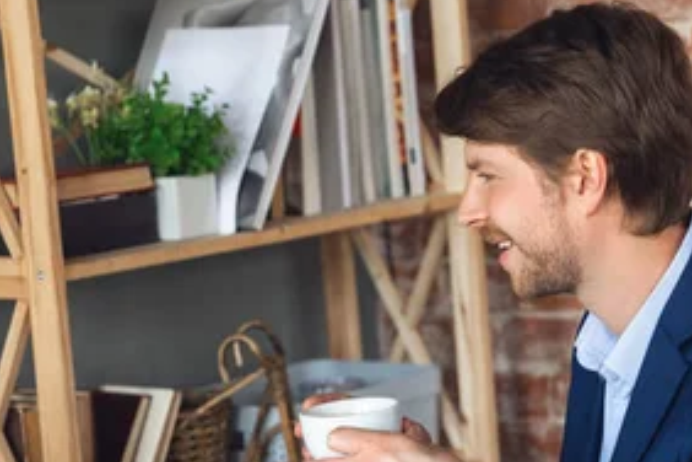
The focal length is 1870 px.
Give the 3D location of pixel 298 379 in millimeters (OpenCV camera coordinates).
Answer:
(-79, 244, 3072)

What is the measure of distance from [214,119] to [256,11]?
289 mm

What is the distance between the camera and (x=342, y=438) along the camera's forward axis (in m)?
1.76

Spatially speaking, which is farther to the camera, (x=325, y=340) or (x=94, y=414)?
(x=325, y=340)

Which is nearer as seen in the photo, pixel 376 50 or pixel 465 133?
pixel 465 133

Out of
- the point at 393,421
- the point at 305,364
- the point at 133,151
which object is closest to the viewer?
the point at 393,421

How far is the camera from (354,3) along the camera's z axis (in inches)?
113

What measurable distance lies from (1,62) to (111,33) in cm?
25

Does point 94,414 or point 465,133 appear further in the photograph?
point 94,414

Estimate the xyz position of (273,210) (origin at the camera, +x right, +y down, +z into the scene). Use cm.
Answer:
(-11, -3, 276)

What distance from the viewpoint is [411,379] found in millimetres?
2941

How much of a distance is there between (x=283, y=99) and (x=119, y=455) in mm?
555

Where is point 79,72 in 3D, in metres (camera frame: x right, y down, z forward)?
(-0.39, -0.23, 2.75)

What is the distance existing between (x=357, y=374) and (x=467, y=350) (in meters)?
0.19

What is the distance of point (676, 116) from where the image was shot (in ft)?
6.11

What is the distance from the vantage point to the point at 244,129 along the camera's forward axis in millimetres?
2642

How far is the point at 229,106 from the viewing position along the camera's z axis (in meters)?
2.68

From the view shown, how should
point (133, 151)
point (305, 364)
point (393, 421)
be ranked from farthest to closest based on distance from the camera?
point (305, 364), point (133, 151), point (393, 421)

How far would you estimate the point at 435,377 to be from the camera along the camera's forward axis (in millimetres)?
2965

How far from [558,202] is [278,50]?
87 centimetres

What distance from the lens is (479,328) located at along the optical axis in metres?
3.02

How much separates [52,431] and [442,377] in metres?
1.18

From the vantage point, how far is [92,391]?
253 centimetres
